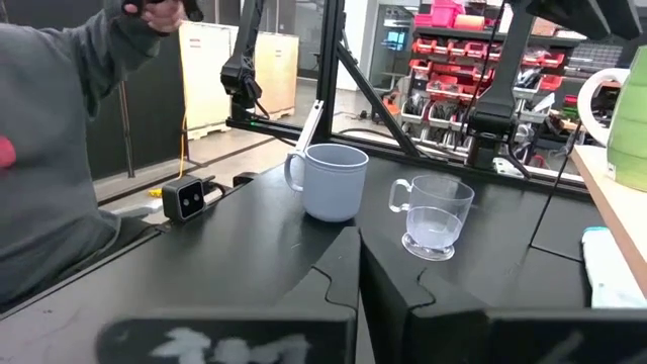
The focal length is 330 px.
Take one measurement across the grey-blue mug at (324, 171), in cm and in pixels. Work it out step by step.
Real size ≈ 10.9 cm
Opposite edges: (316, 218), (329, 144)
Size in the image = √((329 − 316)² + (218 − 144)²) = 75 px
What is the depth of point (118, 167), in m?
2.41
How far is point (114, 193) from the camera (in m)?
2.21
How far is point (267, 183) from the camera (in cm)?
56.1
